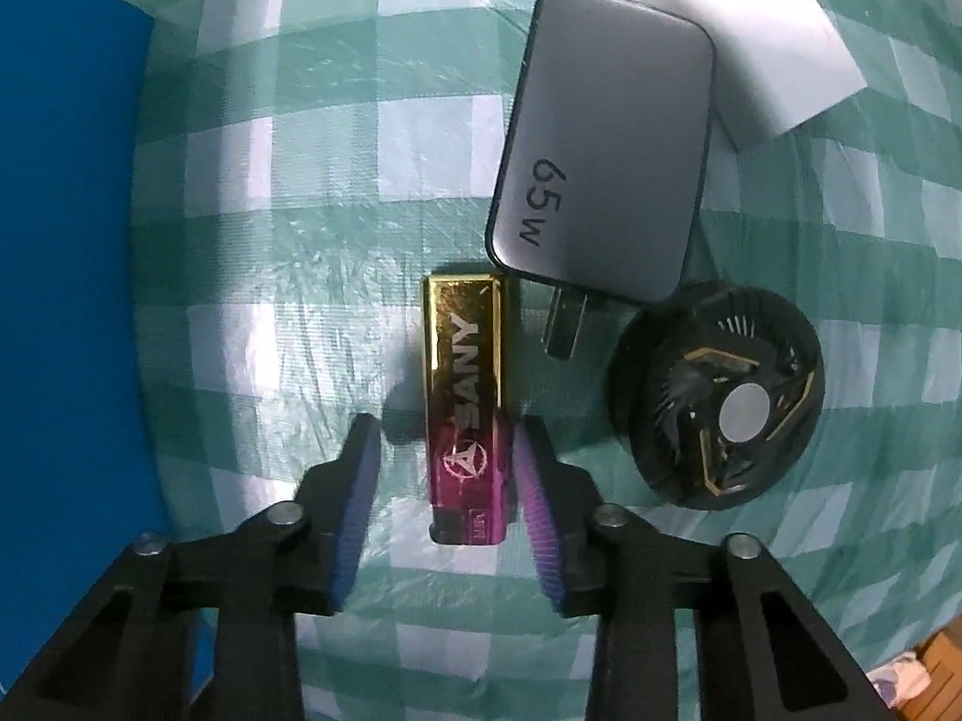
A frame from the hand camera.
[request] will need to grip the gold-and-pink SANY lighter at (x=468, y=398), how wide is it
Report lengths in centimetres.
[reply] It's about 1.9 centimetres across.
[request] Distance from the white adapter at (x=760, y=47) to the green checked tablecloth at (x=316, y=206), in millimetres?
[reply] The distance is about 129 millimetres.
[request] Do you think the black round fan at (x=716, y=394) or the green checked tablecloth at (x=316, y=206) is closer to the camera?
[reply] Going with the black round fan.
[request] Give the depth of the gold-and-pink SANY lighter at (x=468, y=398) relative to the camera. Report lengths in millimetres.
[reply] I'd estimate 116 millimetres.
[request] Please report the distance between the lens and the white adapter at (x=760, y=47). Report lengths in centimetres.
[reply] 7.8 centimetres, roughly.
